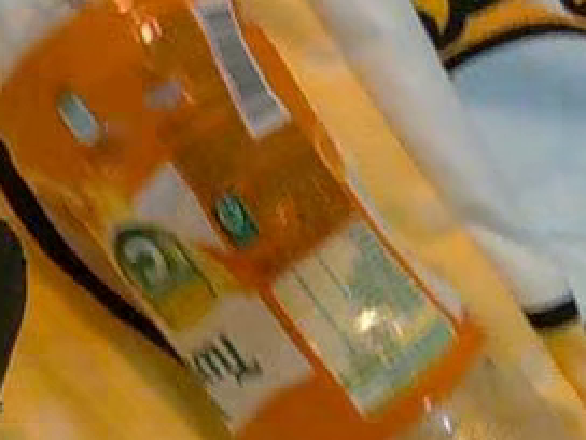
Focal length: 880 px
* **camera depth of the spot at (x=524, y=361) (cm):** 19.4
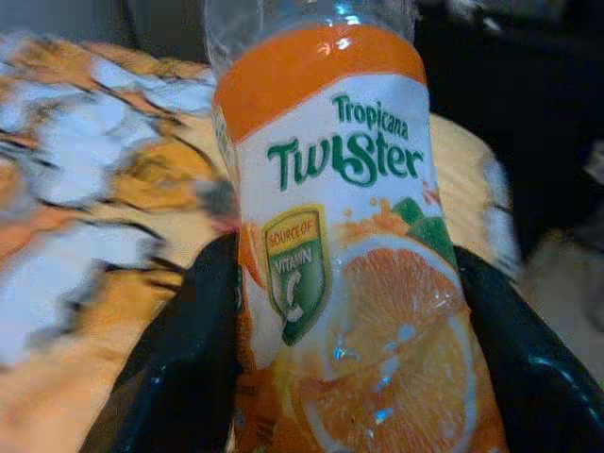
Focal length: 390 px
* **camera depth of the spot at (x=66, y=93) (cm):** 54.2
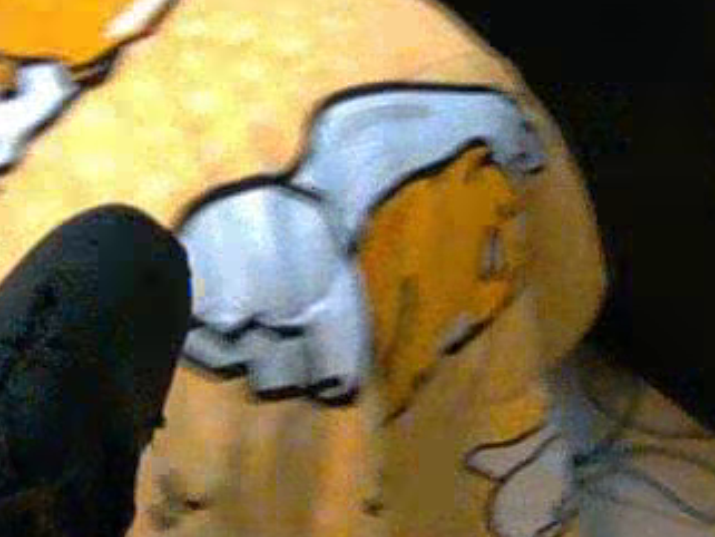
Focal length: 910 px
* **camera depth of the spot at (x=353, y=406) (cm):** 42.1
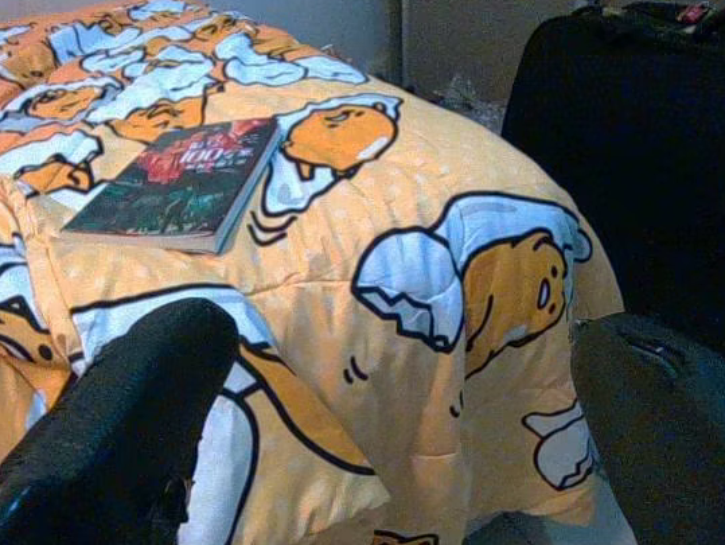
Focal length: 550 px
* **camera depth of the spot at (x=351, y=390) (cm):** 44.3
